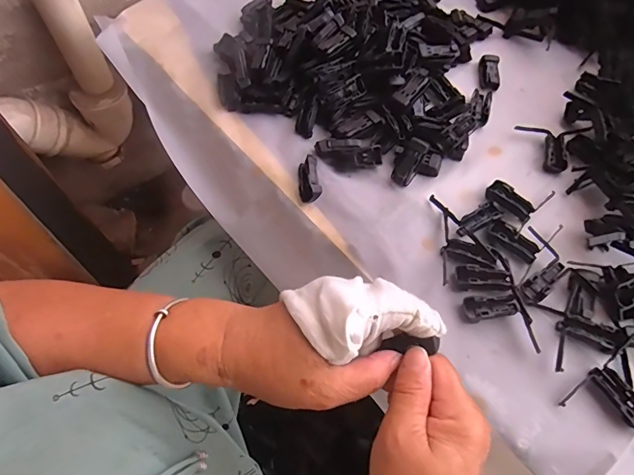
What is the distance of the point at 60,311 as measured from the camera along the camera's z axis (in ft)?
0.895

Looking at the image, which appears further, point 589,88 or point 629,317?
point 589,88

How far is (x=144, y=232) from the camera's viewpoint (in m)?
0.942

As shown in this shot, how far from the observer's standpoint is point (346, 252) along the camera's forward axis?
405 mm

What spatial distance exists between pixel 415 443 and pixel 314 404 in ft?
0.196

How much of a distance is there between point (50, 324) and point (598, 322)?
0.409 metres

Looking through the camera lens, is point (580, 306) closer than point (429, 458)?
No

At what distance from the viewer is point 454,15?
52.1cm

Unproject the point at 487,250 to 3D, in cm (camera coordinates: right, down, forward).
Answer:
(15.5, 1.2, 39.0)

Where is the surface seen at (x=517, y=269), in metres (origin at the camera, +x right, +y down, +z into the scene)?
(0.183, 0.029, 0.393)

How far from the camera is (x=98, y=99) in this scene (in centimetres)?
66.0

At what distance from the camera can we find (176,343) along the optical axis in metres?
0.264

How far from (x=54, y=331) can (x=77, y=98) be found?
515mm

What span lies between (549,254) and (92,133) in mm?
666

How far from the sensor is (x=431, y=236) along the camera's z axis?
0.403m

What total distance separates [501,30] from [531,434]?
1.531ft

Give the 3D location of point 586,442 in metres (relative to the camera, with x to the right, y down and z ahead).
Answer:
(0.201, 0.153, 0.320)

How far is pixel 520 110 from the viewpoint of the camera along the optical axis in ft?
1.592

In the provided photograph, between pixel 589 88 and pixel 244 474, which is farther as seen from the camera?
pixel 589 88

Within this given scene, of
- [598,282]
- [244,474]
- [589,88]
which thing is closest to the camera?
[244,474]

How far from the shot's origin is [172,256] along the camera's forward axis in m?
0.494

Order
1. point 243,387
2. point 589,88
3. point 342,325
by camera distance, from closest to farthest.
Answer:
1. point 342,325
2. point 243,387
3. point 589,88

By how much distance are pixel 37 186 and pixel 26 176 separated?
0.023 meters
